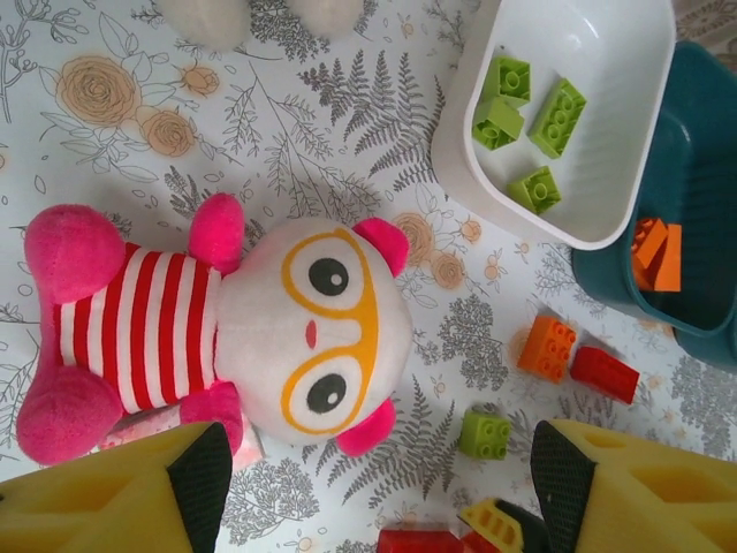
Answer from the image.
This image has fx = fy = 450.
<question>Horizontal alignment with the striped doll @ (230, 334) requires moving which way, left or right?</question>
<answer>left</answer>
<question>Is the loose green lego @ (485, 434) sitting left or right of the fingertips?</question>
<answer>right</answer>
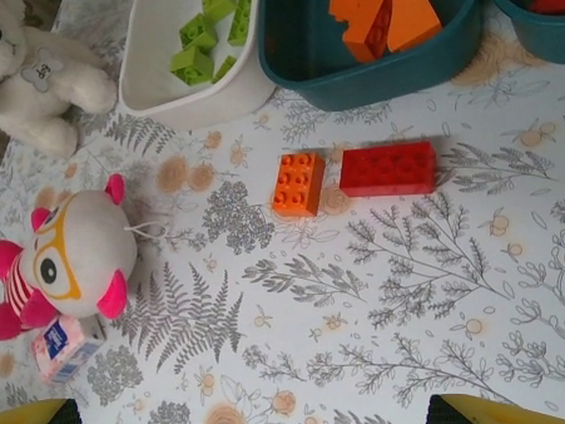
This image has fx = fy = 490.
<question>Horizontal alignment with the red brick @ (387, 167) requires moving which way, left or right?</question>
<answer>right</answer>
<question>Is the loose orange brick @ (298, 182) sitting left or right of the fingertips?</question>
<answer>right</answer>
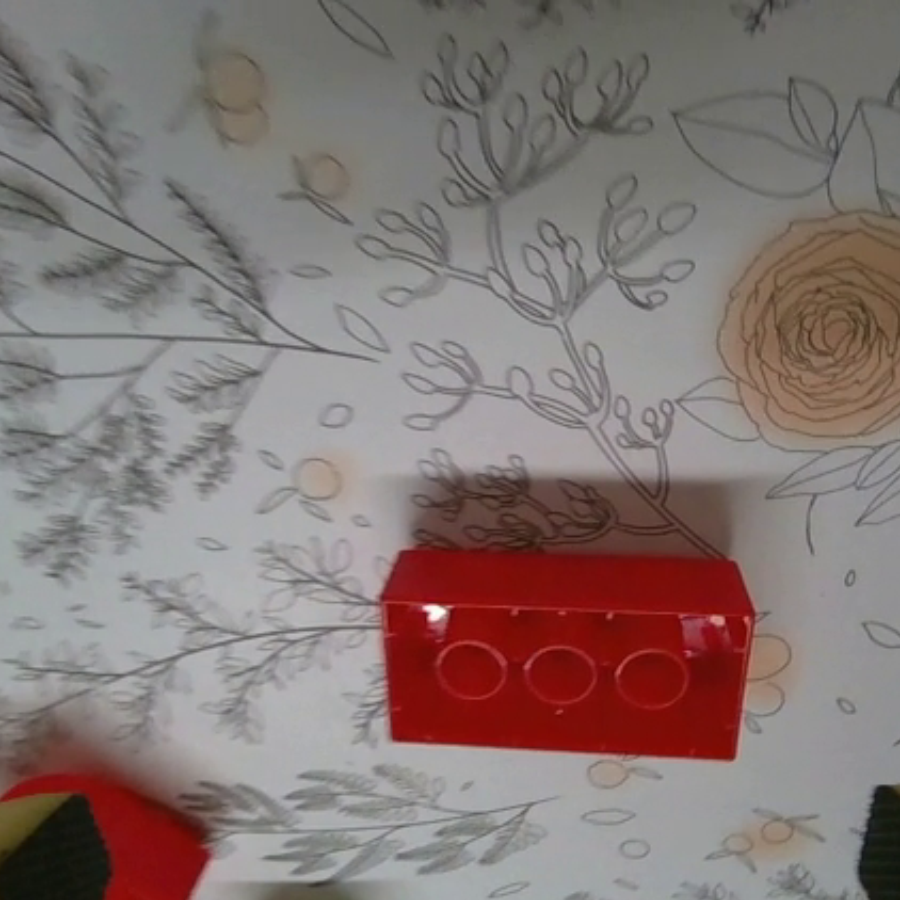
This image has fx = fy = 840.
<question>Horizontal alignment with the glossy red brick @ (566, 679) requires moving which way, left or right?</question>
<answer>right</answer>
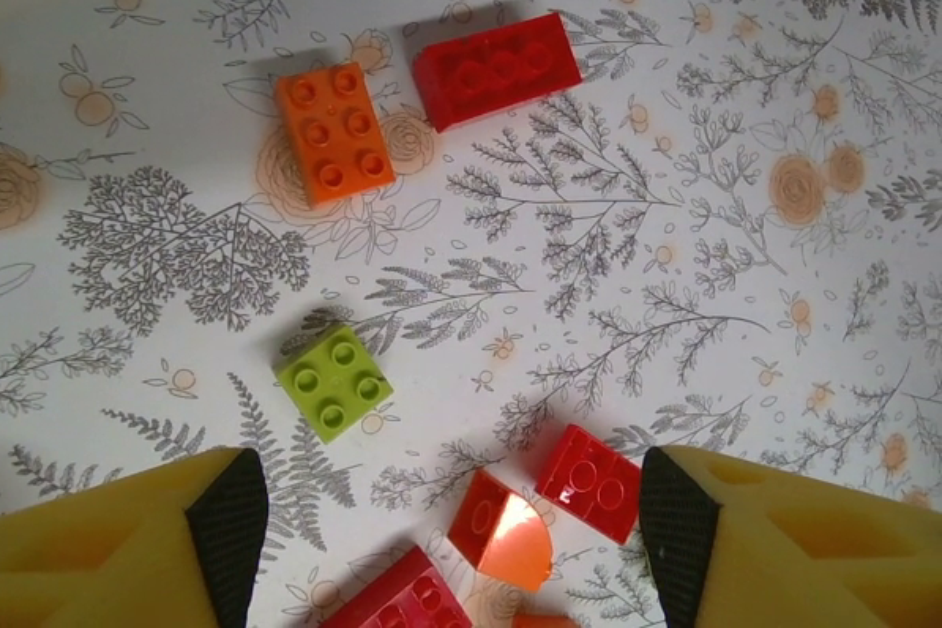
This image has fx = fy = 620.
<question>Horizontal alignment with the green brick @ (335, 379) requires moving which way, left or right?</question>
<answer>left</answer>
